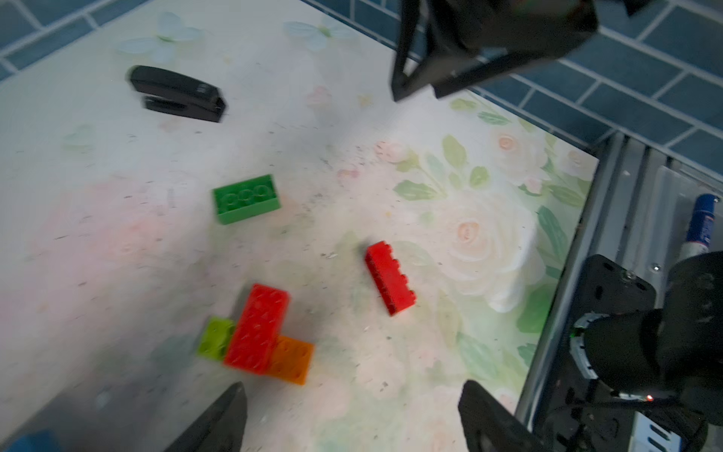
Operator: Would the centre of the photo get closer to the red lego brick located at (x=252, y=344) if the red lego brick located at (x=252, y=344) were nudged slightly leftward?
Robot: No
Operator: With 12 o'clock as straight ahead, which is closer to the direction of the red lego brick located at (x=252, y=344) for a viewer in front of the camera looking back at it: 9 o'clock or 3 o'clock?
Robot: 3 o'clock
